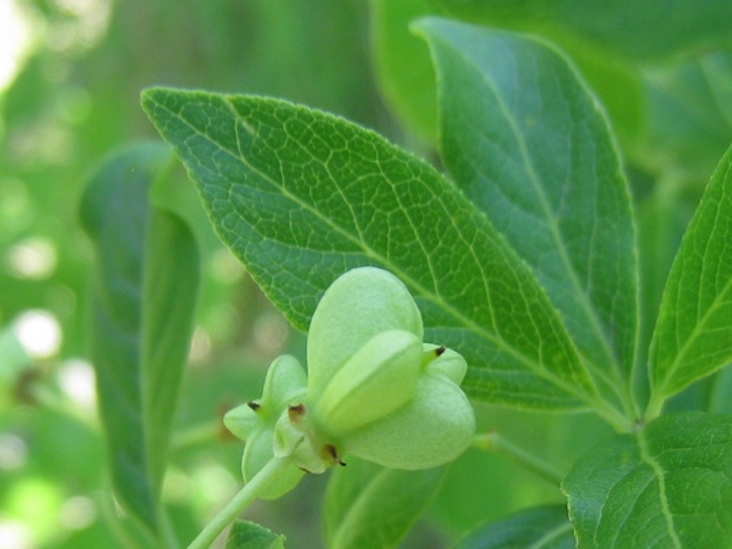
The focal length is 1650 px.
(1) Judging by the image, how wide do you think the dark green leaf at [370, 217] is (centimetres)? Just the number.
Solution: 1.7
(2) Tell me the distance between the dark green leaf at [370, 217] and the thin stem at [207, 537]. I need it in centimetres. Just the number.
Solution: 3.2
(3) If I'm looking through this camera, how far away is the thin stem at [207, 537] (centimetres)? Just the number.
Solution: 12.5
